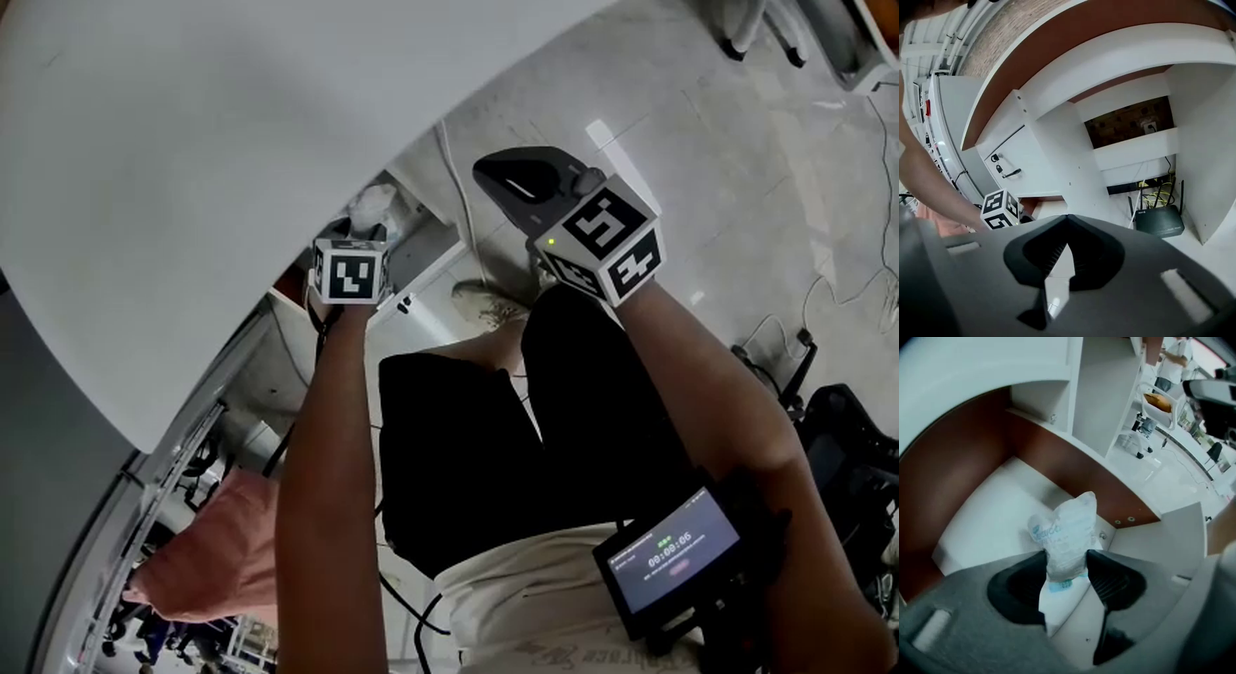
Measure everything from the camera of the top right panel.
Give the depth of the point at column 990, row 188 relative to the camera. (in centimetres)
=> Roughly 60.4 cm.
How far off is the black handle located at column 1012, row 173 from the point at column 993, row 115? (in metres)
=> Around 0.170 m, point to point.
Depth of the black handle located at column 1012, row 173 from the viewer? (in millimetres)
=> Around 271 mm.
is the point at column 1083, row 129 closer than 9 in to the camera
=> no
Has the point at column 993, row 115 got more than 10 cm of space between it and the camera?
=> yes
